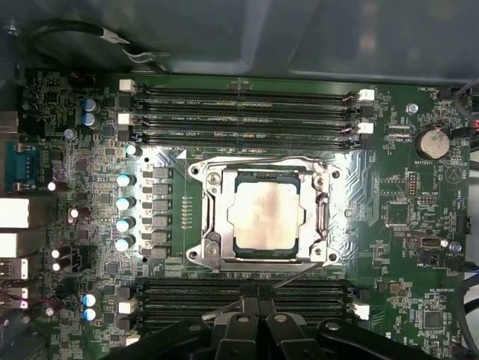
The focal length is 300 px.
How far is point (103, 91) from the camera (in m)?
0.197
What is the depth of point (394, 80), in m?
0.201
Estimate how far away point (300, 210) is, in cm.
19.8
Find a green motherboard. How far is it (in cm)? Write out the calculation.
Position in the image: (394, 223)
Edges: (58, 215), (466, 215)
Size in pixels = 466 − 58 = 408 px
True size ≈ 28.3 cm
Depth = focal length × true size ÷ size in pixels = 300 × 28.3 ÷ 408 = 20.8 cm
